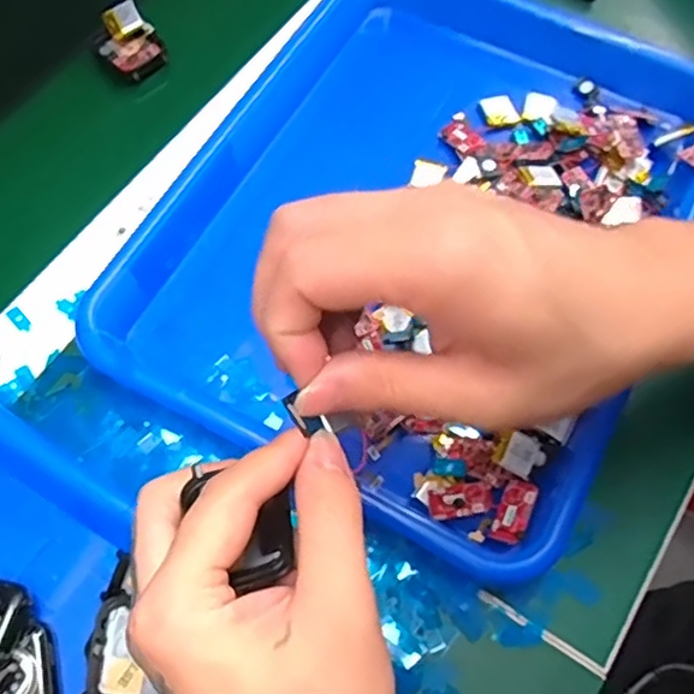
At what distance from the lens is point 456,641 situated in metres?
0.298

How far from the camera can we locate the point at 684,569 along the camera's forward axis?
1.040m

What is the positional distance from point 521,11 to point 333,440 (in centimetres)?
34.5

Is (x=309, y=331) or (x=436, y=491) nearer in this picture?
(x=309, y=331)

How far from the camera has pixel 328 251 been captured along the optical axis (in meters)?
0.198

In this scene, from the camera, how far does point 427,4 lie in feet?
1.539

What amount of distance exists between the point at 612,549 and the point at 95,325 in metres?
0.268

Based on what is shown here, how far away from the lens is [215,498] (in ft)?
0.661

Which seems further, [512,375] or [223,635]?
[512,375]

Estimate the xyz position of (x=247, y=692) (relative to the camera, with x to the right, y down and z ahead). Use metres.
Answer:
(-0.027, 0.093, 0.176)

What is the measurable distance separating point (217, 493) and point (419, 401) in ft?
0.224

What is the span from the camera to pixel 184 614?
0.595 ft

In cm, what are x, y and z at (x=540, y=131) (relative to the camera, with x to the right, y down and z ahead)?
(11.2, -12.4, 42.9)

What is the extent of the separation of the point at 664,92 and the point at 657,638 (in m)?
0.369

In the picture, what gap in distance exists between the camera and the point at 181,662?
17.8 cm

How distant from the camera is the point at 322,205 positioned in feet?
0.723

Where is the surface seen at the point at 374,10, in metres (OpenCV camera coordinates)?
(0.016, -0.214, 0.472)

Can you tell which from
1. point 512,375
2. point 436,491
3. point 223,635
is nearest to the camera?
point 223,635

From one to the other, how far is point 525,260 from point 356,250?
46 mm

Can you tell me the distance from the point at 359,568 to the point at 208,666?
0.171 feet

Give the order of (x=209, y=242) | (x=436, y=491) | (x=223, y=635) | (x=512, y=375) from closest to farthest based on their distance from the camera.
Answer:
1. (x=223, y=635)
2. (x=512, y=375)
3. (x=436, y=491)
4. (x=209, y=242)

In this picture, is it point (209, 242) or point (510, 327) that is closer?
point (510, 327)

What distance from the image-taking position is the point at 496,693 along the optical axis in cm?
29.0
